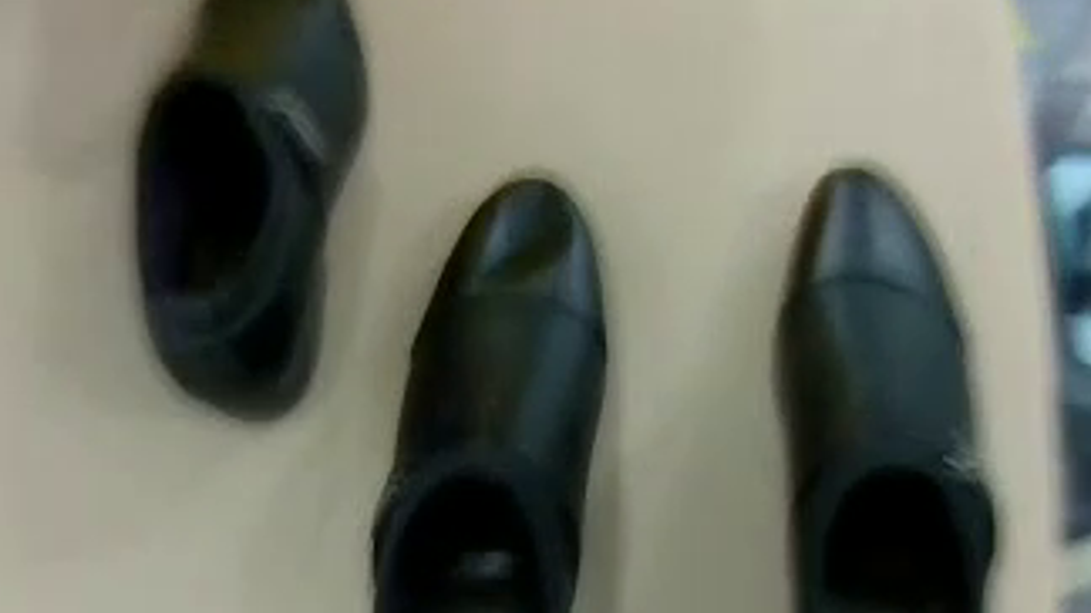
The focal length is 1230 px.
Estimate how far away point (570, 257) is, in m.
0.523
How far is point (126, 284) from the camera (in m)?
0.584
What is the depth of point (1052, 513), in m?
0.501
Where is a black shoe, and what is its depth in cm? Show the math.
Position in the image: (486, 496)
Edges: (391, 480), (582, 505)
Span in pixels = sqrt((582 - 391)^2 + (505 - 480)^2) = 193 px
True span: about 7.0 cm
Depth = focal length * true span / span in pixels = 1230 * 7.0 / 193 = 44.6 cm
